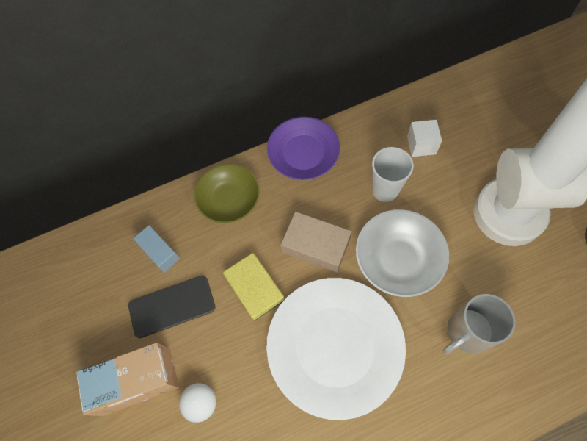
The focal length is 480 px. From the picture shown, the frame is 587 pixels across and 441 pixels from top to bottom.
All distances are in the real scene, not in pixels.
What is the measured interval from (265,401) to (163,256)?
0.980ft

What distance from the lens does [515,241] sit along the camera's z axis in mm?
820

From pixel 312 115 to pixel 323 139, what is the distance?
466 mm

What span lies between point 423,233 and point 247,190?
332 mm

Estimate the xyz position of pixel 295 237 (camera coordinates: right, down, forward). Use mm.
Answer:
(3, 29, 827)

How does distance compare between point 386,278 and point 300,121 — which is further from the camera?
point 300,121

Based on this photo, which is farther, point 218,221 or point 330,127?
point 330,127

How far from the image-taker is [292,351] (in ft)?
2.571

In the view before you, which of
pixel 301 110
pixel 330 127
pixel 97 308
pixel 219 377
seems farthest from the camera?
pixel 301 110

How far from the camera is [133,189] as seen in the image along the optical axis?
4.319 feet

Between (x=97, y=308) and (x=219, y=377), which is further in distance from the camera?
(x=97, y=308)

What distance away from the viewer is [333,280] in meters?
0.815

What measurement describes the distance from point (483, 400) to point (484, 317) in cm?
13.1

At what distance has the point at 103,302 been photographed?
0.838 metres

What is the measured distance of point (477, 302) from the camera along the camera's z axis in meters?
0.750

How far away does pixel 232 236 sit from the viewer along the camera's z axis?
0.876 meters

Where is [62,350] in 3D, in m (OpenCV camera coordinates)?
(-0.392, 0.221, 0.808)

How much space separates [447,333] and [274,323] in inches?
11.39

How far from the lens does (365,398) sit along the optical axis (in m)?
0.744

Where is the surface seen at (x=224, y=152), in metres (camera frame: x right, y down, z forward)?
(-0.197, -0.193, 1.352)

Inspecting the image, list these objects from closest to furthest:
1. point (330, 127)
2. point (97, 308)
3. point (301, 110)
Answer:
point (97, 308)
point (330, 127)
point (301, 110)

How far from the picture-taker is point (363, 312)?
0.803m

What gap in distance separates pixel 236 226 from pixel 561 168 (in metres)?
0.533
